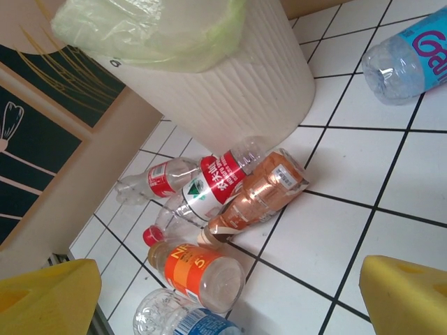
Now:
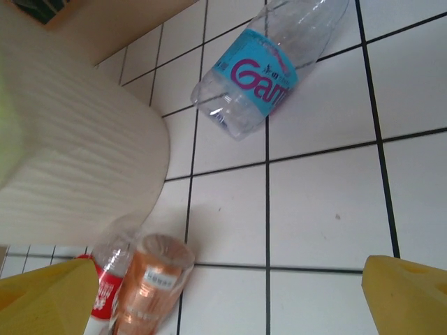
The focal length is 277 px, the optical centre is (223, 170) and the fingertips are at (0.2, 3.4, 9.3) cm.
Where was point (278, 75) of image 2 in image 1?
out of view
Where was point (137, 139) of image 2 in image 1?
[296, 81]
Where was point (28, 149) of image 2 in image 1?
[237, 49]
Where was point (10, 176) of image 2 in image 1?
[218, 63]
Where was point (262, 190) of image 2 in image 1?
[393, 151]
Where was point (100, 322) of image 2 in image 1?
[216, 200]
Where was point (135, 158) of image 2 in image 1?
[288, 94]
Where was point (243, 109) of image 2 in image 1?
[410, 75]
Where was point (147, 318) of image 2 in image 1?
[261, 203]
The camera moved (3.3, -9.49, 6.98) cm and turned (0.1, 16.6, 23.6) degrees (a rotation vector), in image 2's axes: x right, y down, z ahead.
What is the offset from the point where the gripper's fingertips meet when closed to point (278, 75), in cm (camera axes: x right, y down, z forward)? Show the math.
Match in image 1: out of view, so can't triangulate
Estimated depth ~ 23.8 cm
Right of the camera = (x - centre x) * depth / focal length = (278 - 223) * 23.8 / 277 = 4.7 cm
Down from the camera = (y - centre y) * depth / focal length = (75 - 170) * 23.8 / 277 = -8.2 cm
Offset = (right, down, depth) - fingertips = (4.7, -8.2, 23.8) - (0.2, 3.4, 9.3) = (4.5, -11.6, 14.5) cm
Between the fingers? no
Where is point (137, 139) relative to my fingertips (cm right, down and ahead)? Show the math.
Match in image 1: (296, 81)
Lens distortion: small
Corrected for the turn = (296, 81) rotated by (-0.1, -16.6, -23.6) degrees = (176, 78)
Shift in y = 78 - 139 = -61 px
Pixels from centre = 78 - 170 = -92 px
Depth = (focal length * move down - pixels from centre * move ahead) / shift = (277 * (-9.49) - (-92) * 6.98) / (-61) = (-2628.73 - (-642.16)) / (-61) = -1986.57 / (-61) = 32.6 cm
Right of the camera = (x - centre x) * depth / focal length = (137 - 223) * 32.6 / 277 = -10.1 cm
Down from the camera = (y - centre y) * depth / focal length = (139 - 170) * 32.6 / 277 = -3.6 cm
Offset = (right, down, depth) - fingertips = (-10.1, -3.6, 32.6) - (0.2, 3.4, 9.3) = (-10.3, -7.0, 23.3) cm
Between the fingers? no
